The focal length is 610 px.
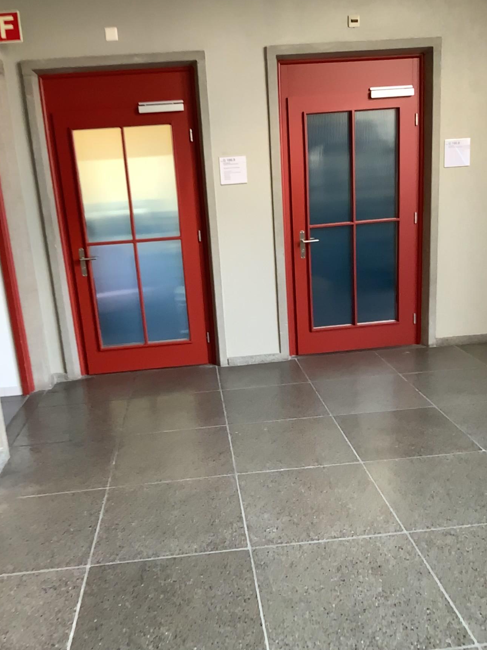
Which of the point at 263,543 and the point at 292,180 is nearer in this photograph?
the point at 263,543

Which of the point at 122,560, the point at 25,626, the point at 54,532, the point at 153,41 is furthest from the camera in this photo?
the point at 153,41

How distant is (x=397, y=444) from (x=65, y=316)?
2869 millimetres

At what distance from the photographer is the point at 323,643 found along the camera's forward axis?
2049mm

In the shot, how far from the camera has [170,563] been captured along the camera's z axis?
2518 millimetres

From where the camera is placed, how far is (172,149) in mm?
4818

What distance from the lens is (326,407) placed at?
4101 millimetres

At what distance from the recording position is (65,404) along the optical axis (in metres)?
4.47

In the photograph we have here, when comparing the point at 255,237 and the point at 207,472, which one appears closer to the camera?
the point at 207,472

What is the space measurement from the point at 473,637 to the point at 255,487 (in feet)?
4.26

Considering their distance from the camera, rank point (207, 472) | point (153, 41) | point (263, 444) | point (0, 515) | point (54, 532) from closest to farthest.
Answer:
point (54, 532) → point (0, 515) → point (207, 472) → point (263, 444) → point (153, 41)

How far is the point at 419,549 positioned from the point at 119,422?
2222 mm

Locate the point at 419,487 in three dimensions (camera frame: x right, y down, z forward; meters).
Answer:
(0.88, 0.81, 3.02)

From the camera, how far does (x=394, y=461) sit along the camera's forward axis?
330 centimetres

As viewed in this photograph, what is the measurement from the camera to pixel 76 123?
15.4 feet

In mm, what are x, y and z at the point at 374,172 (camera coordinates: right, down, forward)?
(1061, -1237, 4970)

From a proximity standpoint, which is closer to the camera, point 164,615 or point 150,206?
point 164,615

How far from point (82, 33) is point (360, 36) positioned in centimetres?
207

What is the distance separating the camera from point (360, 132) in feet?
16.1

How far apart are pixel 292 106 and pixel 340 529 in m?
3.39

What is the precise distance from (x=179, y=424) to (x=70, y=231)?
1.92 meters

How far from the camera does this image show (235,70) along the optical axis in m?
4.66

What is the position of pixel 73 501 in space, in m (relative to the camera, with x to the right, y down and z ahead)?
(-0.87, 0.90, 3.08)
